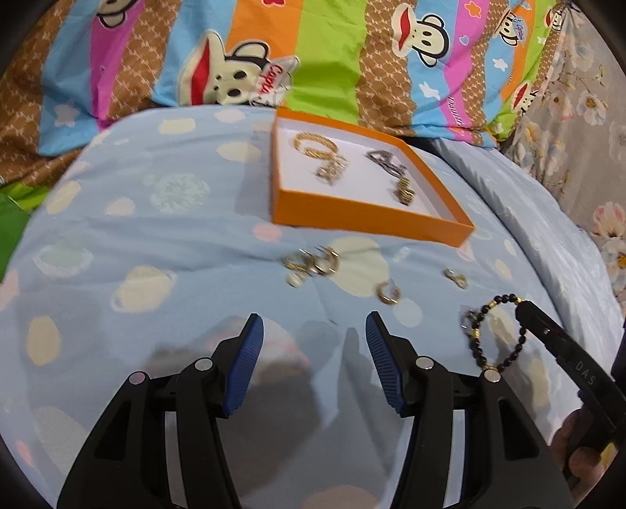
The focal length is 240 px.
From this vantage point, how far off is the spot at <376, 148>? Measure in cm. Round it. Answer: 34
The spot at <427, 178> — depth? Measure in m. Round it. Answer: 0.29
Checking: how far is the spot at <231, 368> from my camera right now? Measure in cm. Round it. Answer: 7
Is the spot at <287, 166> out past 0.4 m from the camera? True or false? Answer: false
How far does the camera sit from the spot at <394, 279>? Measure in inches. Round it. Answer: 7
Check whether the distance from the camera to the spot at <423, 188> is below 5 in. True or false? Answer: false
